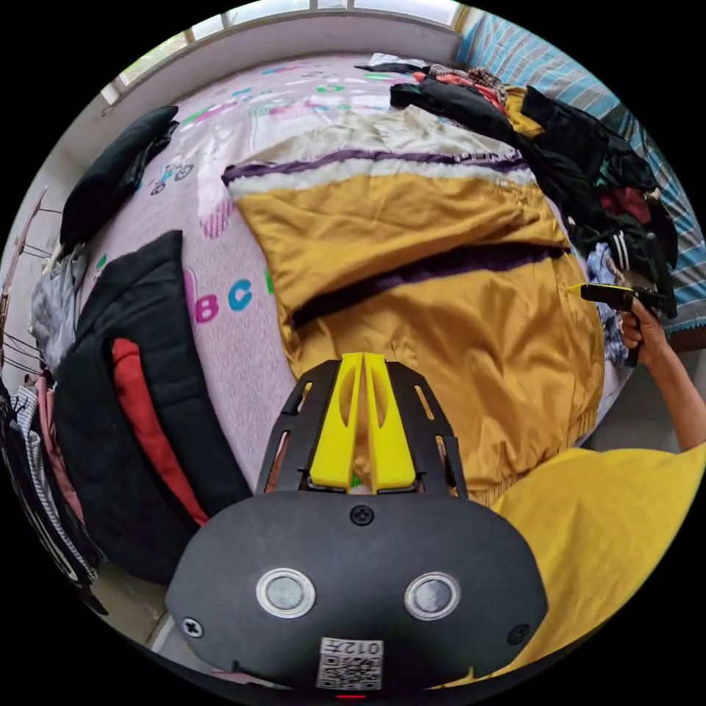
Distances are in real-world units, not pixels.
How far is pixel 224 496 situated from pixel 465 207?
606 mm

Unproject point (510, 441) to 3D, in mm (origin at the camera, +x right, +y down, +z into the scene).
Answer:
(228, 122, 242)

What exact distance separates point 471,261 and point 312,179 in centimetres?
29.1

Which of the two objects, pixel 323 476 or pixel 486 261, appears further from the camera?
pixel 486 261

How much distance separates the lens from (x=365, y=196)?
256 mm

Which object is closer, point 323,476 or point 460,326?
point 323,476

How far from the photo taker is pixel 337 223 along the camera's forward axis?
10.18 inches

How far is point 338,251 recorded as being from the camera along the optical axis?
0.251 metres

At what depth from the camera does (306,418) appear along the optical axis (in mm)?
81

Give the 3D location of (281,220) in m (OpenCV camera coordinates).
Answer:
(-0.108, -0.199, 0.246)

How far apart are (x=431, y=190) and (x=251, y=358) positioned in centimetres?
38.3

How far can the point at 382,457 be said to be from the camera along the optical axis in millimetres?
69

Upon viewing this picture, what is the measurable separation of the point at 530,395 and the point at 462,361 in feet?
0.431

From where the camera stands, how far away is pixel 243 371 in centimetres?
26.9

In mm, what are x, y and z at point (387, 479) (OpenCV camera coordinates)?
(10, 40, 62)

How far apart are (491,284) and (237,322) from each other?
380mm

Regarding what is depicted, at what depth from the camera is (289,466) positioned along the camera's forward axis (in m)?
0.064

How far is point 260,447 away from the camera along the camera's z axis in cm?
26.6

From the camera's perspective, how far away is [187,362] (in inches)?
9.59

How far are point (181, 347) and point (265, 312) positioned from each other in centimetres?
14.4
